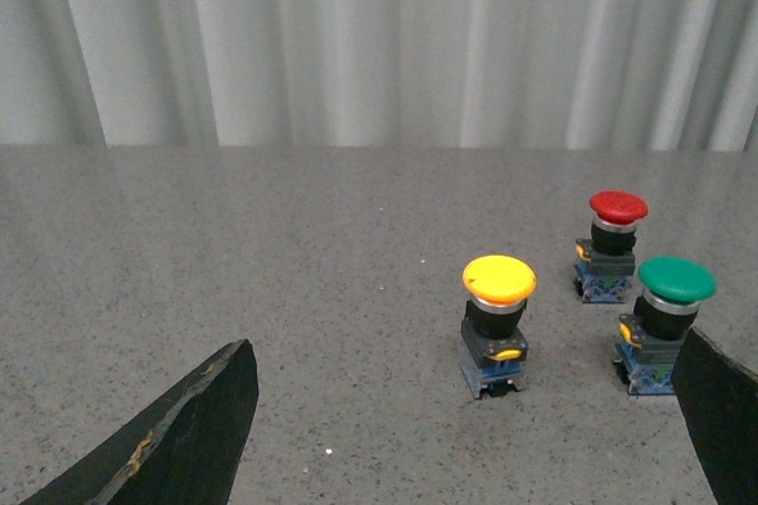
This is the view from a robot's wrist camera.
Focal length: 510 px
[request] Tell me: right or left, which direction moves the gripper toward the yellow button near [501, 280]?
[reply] right
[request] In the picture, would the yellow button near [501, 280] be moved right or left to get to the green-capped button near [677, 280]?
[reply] right
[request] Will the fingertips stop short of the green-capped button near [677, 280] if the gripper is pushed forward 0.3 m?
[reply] no
